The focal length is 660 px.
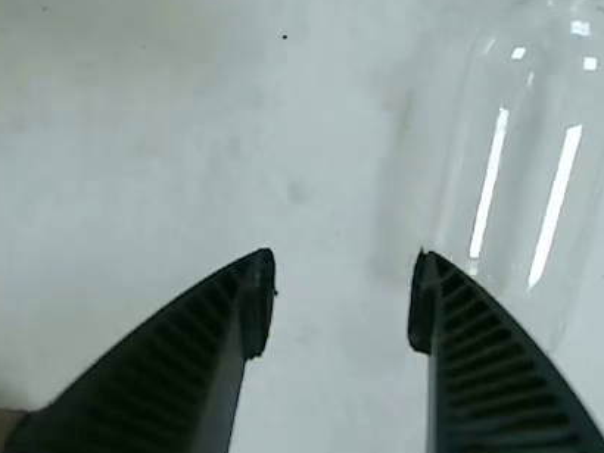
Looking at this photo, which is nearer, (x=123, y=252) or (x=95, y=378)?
(x=95, y=378)

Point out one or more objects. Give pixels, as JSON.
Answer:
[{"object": "uncapped clear bottle", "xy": [539, 133]}]

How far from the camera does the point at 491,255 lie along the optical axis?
210mm

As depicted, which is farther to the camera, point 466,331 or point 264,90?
point 264,90

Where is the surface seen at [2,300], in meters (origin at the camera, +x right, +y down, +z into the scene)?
(-0.091, 0.022, 0.206)

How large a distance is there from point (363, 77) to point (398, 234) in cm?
5.1

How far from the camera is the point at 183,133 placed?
0.191 metres

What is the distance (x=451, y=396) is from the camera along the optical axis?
0.316 feet

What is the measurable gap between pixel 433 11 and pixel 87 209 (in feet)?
0.376

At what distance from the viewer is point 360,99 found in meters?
0.190

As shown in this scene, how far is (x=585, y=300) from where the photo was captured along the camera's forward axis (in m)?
0.217

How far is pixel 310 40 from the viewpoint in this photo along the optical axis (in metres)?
0.184

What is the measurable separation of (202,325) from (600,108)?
0.141 metres

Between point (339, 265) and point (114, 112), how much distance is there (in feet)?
0.266

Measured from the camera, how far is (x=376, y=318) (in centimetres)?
21.7

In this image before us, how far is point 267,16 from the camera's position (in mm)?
181

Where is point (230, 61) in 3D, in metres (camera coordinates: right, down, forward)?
(-0.020, -0.046, 0.184)
